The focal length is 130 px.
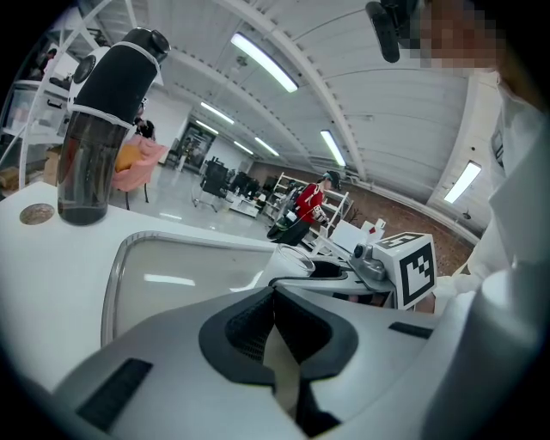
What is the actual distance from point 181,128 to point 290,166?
4.596m

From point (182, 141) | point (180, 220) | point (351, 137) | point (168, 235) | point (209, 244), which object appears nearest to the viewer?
point (168, 235)

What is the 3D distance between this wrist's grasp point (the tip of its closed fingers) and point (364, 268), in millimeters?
101

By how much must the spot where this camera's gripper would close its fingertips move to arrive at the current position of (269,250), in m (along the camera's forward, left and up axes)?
(0.247, 0.022, -0.032)

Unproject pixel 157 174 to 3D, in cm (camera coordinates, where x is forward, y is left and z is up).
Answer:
(288.8, 337.0, 133.3)

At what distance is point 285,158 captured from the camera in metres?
4.915

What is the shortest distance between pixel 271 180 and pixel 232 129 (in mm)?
2733

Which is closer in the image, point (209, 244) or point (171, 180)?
point (209, 244)

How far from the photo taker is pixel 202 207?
8.581 ft

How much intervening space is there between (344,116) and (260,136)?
139.77 inches

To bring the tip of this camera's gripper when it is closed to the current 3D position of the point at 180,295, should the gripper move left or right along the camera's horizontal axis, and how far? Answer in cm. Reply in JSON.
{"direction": "left", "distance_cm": 10.8}

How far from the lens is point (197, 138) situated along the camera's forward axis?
4.276m

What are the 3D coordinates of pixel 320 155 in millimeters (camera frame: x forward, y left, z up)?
(4044, -1593, 2230)

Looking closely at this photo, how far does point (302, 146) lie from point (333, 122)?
186.1cm

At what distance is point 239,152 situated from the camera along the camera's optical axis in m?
5.035

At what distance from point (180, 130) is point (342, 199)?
6.382 meters

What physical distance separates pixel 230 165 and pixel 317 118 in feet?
12.784

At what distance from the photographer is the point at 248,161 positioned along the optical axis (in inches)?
208.37

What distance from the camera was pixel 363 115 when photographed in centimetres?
164.3

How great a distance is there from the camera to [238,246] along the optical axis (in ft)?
0.923

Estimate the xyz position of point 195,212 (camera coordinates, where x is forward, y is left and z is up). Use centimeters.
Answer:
(220.5, 147.0, 13.8)

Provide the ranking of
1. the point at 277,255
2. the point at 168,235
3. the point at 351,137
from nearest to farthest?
the point at 277,255, the point at 168,235, the point at 351,137

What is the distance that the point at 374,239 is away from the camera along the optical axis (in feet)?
8.597

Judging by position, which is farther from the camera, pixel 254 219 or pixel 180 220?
pixel 254 219

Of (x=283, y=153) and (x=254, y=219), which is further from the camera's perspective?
(x=283, y=153)

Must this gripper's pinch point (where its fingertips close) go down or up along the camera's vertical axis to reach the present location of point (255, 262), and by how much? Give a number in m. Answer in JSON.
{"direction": "down", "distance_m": 0.036}

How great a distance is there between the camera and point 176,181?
127.58 inches
